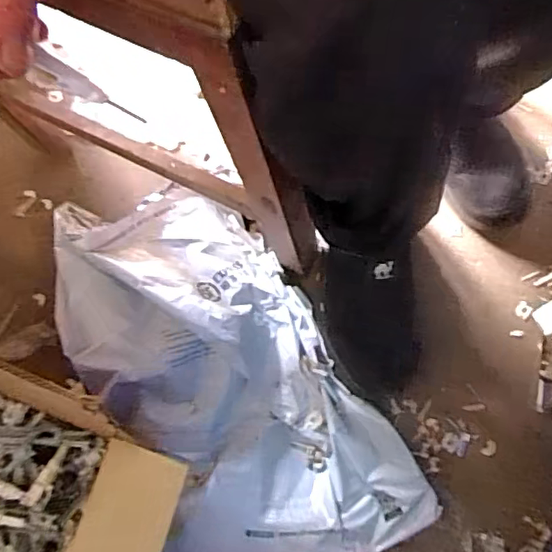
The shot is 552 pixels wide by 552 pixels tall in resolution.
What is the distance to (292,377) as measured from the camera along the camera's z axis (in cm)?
60.4

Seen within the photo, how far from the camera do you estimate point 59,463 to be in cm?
52.5

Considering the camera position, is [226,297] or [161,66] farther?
[161,66]

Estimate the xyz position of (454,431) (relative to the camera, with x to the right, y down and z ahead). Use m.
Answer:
(0.192, 0.168, 0.595)

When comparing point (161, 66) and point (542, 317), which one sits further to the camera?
point (161, 66)

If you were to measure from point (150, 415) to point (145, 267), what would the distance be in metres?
0.160

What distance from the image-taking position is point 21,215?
717mm

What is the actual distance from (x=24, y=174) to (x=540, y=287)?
0.657m

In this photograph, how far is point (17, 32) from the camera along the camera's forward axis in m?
0.277

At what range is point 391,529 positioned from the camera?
0.553m

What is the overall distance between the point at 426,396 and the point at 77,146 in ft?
1.751

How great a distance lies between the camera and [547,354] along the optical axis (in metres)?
0.605

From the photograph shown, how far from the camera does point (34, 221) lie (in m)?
0.718

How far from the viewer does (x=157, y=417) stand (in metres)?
0.598

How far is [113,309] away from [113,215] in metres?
0.182

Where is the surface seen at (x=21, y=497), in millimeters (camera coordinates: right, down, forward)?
(-228, 199, 498)

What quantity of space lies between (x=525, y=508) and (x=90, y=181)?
2.101 ft

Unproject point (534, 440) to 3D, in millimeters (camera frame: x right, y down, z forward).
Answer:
(276, 176, 586)

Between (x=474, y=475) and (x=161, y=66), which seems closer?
(x=474, y=475)

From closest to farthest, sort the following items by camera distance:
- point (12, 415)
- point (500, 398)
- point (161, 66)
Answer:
point (12, 415)
point (500, 398)
point (161, 66)

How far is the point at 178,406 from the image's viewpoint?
60.4 cm

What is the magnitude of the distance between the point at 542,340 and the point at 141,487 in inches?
17.76

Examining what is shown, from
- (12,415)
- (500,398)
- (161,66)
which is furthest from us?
(161,66)
